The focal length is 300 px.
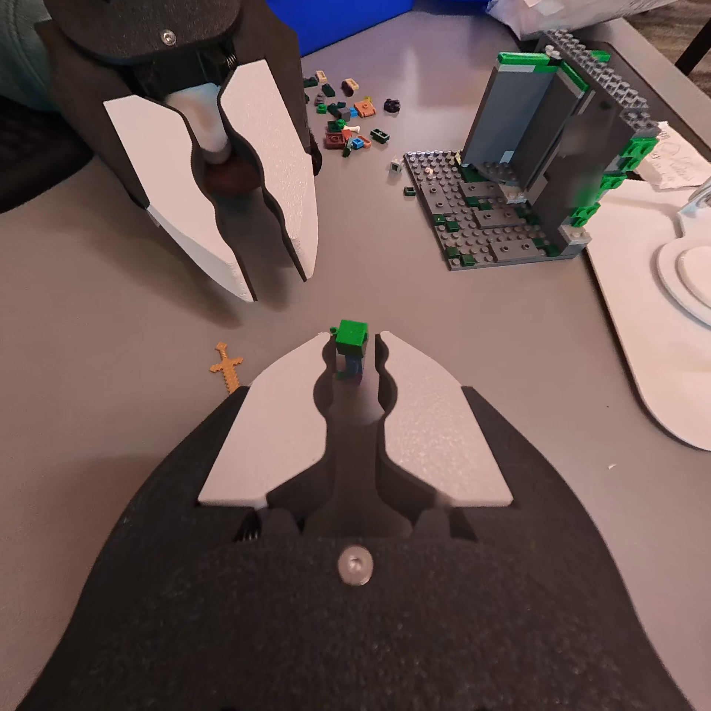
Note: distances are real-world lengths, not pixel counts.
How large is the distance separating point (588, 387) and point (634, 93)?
162 mm

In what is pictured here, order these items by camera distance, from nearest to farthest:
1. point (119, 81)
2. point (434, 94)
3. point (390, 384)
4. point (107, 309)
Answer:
point (390, 384), point (119, 81), point (107, 309), point (434, 94)

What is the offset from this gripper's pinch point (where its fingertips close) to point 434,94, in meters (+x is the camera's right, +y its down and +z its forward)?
(0.081, -0.260, 0.163)

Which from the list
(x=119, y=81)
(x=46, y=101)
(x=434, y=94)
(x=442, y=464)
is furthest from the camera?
(x=434, y=94)

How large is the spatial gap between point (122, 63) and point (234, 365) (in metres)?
0.132

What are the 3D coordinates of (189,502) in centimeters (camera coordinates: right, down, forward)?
(-3.5, 3.1, 6.3)

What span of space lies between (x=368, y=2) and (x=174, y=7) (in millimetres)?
356

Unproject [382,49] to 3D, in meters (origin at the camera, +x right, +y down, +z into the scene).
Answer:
(0.031, -0.354, 0.345)

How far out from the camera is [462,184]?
235 mm

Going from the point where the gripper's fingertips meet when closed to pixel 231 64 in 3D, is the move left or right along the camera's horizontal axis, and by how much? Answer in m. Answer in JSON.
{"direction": "left", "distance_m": 0.055}

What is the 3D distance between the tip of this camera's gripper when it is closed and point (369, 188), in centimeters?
15.5

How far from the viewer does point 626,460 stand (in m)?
0.155

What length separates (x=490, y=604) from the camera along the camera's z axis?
4.5cm

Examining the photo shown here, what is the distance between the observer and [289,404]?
8.8 cm

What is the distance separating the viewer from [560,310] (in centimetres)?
19.5

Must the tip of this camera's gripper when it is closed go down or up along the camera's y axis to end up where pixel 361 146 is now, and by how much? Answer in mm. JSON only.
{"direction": "up", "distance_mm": 171}

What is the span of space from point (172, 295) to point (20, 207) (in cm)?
13.5

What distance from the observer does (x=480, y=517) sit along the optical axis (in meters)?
0.060

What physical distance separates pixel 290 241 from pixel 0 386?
164 millimetres

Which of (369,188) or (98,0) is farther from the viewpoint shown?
(369,188)

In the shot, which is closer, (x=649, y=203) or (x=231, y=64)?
(x=231, y=64)

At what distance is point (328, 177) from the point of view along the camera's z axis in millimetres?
239

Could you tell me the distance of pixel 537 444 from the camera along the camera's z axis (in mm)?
155

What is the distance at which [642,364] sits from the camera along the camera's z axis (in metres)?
0.176

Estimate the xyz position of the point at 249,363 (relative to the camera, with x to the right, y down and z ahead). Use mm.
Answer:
(-59, 4, 165)

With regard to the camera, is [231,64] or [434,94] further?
[434,94]

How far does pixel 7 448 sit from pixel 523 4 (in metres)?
0.594
